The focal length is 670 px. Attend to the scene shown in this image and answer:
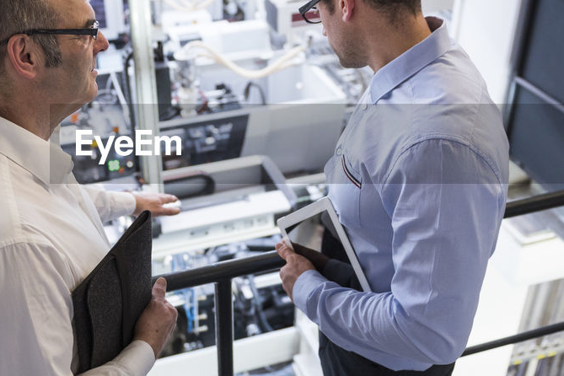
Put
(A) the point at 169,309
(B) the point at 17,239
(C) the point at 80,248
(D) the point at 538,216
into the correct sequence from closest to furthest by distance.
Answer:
(B) the point at 17,239, (C) the point at 80,248, (A) the point at 169,309, (D) the point at 538,216

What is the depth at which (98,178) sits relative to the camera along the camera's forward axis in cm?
383

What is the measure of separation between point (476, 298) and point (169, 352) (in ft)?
9.36

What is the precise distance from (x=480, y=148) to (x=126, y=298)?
24.7 inches

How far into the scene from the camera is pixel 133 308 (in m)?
1.18

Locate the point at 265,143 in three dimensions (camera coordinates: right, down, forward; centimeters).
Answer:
(-12, -31, 466)

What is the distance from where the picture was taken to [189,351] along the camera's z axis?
11.9ft

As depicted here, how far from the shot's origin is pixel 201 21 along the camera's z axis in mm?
5561

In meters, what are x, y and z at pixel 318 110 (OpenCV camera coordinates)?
(0.25, -0.55, 4.78)

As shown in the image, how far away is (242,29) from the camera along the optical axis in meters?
5.43

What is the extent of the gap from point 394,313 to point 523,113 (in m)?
2.72

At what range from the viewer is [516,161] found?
3.77 m

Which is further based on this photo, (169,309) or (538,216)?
(538,216)

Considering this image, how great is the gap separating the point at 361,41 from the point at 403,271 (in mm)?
437

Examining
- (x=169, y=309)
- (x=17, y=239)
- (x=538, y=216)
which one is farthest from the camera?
(x=538, y=216)

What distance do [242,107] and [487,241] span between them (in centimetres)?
367

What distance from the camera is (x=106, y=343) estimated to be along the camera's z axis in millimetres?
1113

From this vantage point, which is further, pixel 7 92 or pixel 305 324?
pixel 305 324

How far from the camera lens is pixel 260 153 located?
15.3 feet

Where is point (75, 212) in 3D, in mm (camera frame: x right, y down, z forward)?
(-351, 43, 1120)

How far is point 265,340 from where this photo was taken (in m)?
3.81

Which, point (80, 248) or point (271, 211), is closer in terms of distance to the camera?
point (80, 248)

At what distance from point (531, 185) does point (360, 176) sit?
2.89 metres
